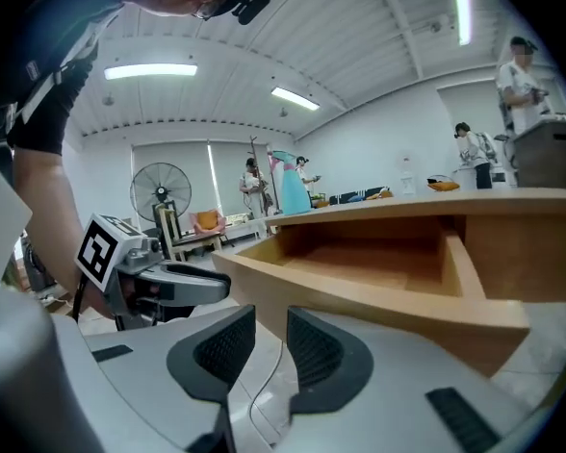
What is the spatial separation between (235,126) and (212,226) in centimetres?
257.2

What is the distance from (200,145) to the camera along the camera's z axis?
110.52 inches

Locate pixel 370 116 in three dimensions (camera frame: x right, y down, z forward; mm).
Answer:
(1992, -2498, 2631)

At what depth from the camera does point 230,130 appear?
3.064 m

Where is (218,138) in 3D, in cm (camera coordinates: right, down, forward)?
(-146.4, -209.9, 294.4)

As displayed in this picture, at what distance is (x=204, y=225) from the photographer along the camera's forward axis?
8.104 feet

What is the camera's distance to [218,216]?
2.671m

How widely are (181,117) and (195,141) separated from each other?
0.623 metres

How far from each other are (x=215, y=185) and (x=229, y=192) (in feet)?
1.247

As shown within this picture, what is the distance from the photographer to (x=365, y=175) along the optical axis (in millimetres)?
3112

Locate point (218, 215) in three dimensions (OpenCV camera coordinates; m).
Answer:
(-1.276, -0.218, 2.693)

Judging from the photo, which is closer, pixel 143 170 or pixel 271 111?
pixel 143 170

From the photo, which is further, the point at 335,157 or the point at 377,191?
the point at 335,157

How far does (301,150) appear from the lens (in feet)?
13.937

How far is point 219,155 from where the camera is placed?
3105 millimetres

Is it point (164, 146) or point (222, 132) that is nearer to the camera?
point (164, 146)

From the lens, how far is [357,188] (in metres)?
3.316

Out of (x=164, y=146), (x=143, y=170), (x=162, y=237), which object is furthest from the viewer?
(x=164, y=146)

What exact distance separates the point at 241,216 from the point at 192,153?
1829mm

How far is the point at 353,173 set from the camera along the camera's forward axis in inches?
130.31

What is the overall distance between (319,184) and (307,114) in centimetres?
189.7

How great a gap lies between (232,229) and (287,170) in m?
2.709

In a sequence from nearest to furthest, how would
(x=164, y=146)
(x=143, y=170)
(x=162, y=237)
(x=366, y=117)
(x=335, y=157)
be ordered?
(x=143, y=170), (x=162, y=237), (x=164, y=146), (x=366, y=117), (x=335, y=157)
